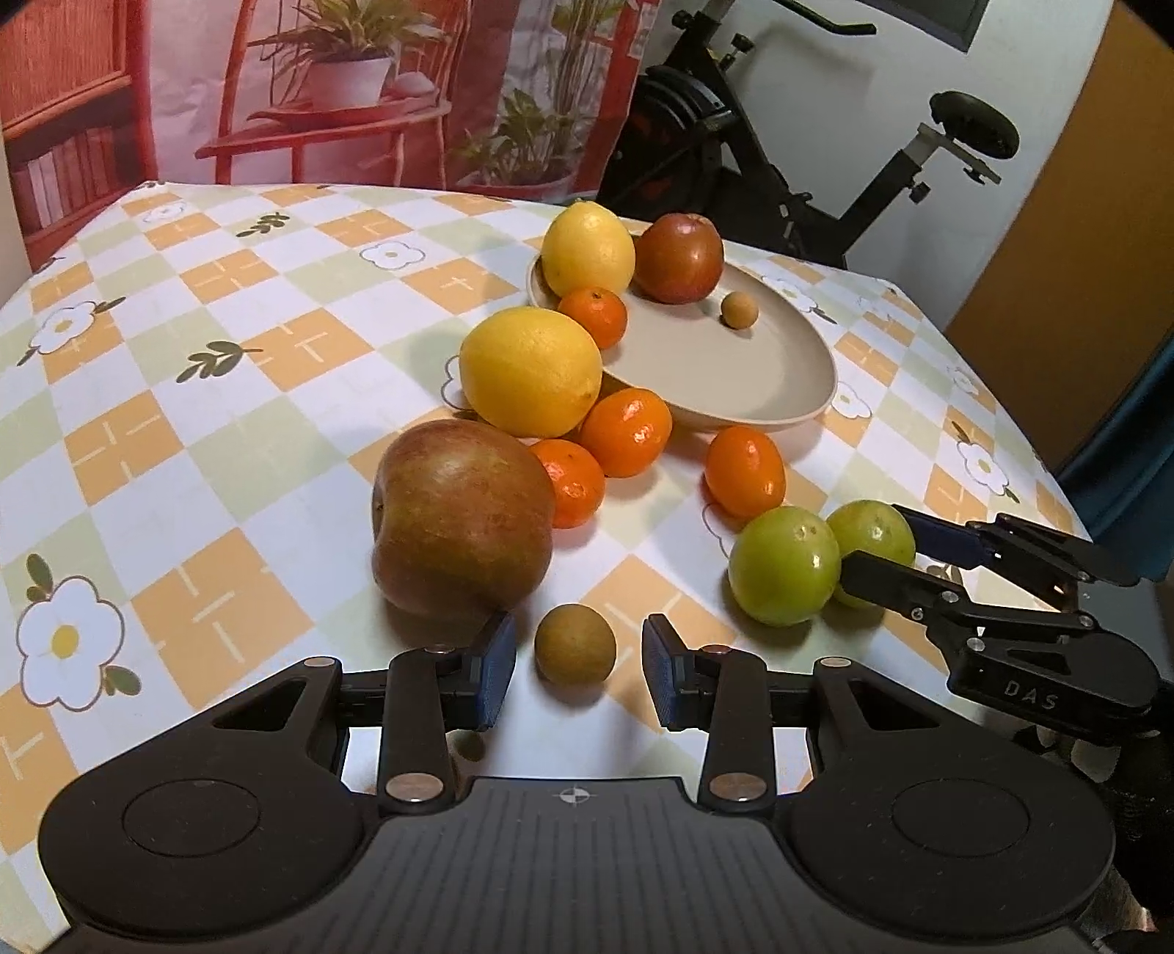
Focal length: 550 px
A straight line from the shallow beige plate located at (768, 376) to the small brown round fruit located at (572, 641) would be 23.3 cm long.
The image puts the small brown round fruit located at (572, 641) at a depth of 16.8 cm.
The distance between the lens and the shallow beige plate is 32.6 cm.
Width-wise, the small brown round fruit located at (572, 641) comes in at 2.6 cm.
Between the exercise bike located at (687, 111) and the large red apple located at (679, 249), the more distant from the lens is the exercise bike.
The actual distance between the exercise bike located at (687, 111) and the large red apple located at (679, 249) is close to 107.1 cm.
